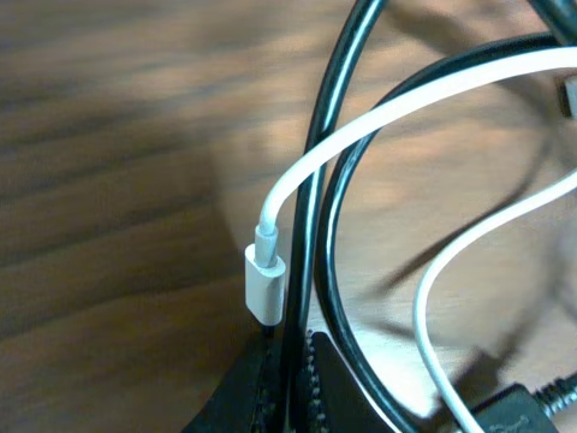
**How much farther into the scene does pixel (320,49) lie than pixel (528,41) (cm)?**
roughly 2.1 cm

**How far is pixel (95,21) from me, looking through this camera (cm)?**
roughly 9.4 cm

**Could you estimate how far pixel (291,96) is from the camera (cm)?**
roughly 10.5 cm

**Please tell me the depth of pixel (200,147) as seen from the camera. Measure in cm.**
roughly 9.9 cm

**Guess how far pixel (378,226) is from the lens. Measure in cm.**
roughly 10.9 cm

**Estimate depth: pixel (88,31). Measure in cm.**
roughly 9.3 cm

